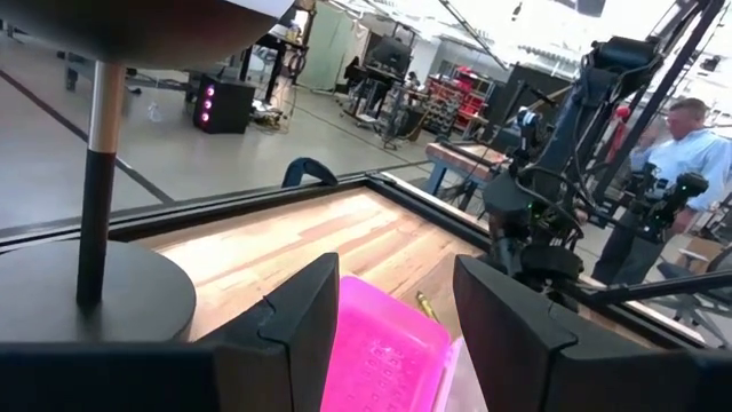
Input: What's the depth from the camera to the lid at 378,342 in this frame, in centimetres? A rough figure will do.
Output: Depth: 39cm.
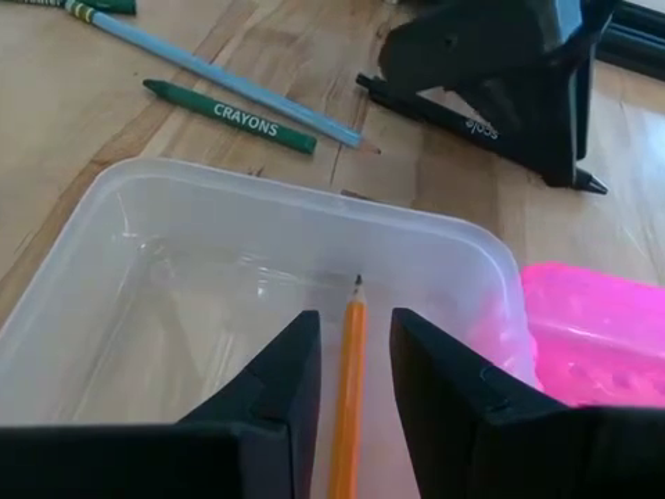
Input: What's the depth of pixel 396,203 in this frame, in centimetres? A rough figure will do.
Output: Depth: 21cm.
